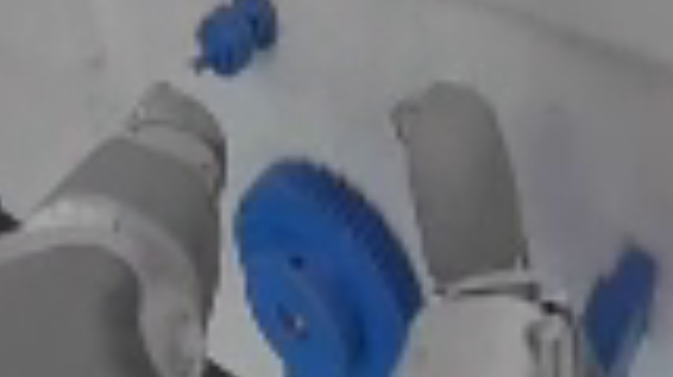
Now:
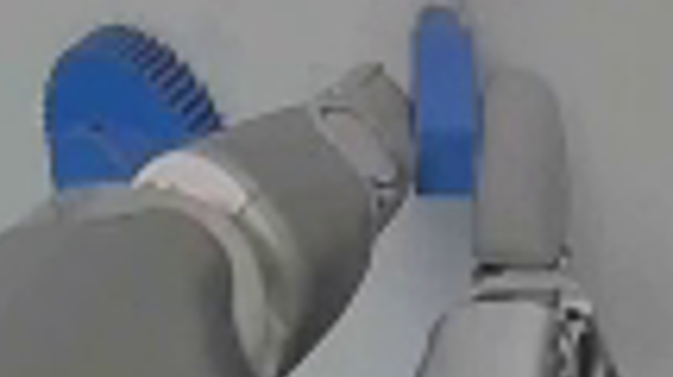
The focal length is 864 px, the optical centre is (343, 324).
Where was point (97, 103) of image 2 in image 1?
[298, 239]
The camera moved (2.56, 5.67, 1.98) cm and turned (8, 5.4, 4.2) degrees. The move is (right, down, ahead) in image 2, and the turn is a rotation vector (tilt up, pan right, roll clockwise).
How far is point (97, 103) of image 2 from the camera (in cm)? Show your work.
Same point in image 1: (298, 239)
Lens distortion: too large to triangulate
Estimated depth: about 19.2 cm
